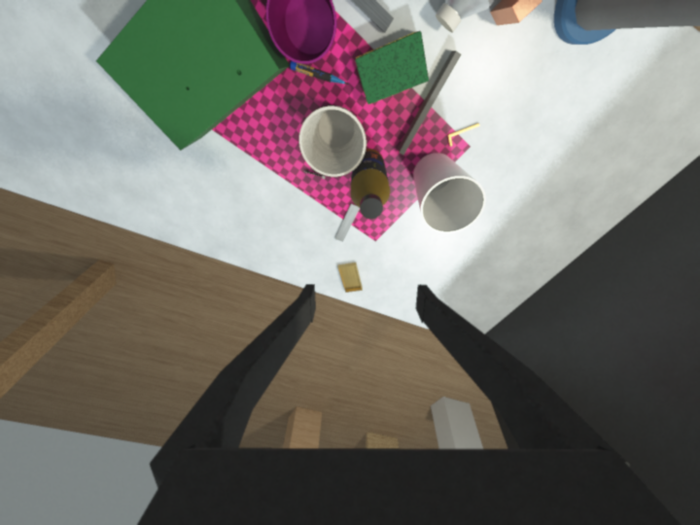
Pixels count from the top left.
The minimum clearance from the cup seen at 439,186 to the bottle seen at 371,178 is 4.5 centimeters.
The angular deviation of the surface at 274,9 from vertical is 4 deg.
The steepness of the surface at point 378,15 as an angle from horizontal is 0 deg.
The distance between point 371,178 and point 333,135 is 13.6 centimeters.
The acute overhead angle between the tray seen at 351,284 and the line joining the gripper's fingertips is 78 deg.
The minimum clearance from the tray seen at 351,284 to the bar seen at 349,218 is 6.1 centimeters.
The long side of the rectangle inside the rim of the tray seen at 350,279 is 7.4 centimeters.
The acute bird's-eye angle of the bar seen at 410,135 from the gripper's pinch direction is 65 deg.
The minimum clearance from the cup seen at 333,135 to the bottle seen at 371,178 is 0.6 centimeters.
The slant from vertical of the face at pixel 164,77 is 90 deg.
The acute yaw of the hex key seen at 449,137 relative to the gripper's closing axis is 22 deg.
